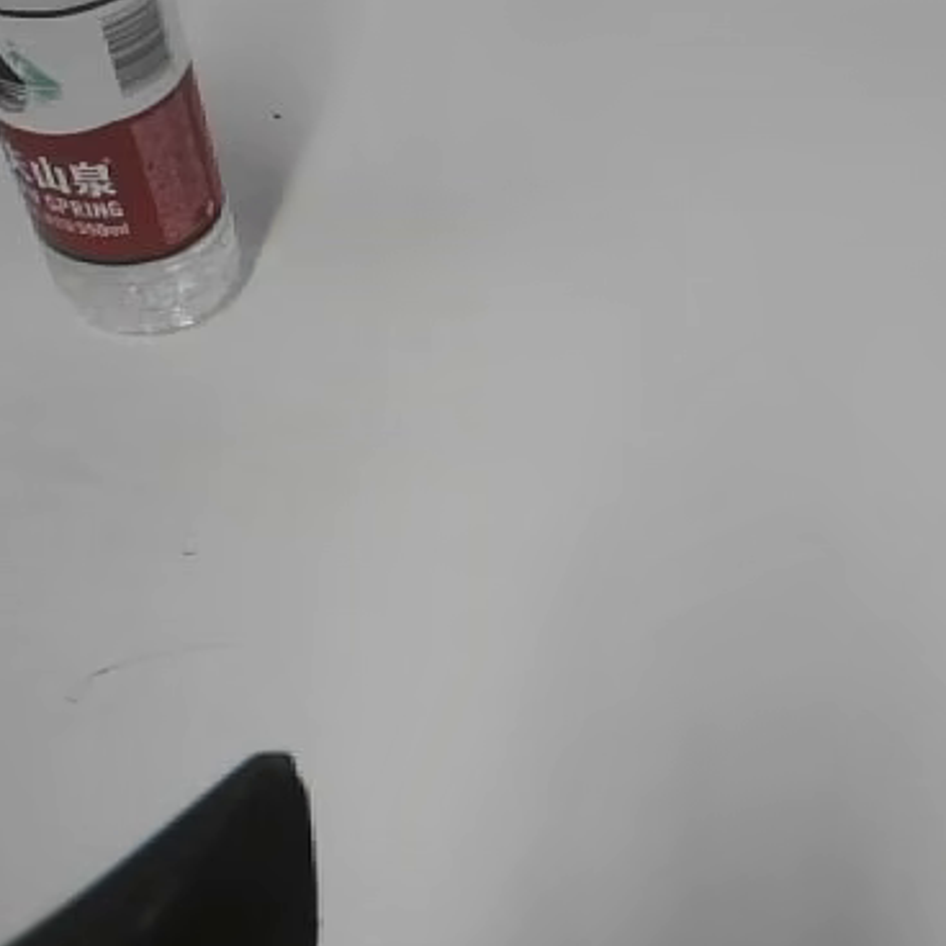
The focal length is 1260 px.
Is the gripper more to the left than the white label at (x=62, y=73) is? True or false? false
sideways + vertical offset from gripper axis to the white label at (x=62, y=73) 6.1 in to the left / 2.1 in up
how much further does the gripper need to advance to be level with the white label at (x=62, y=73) 10.9 in
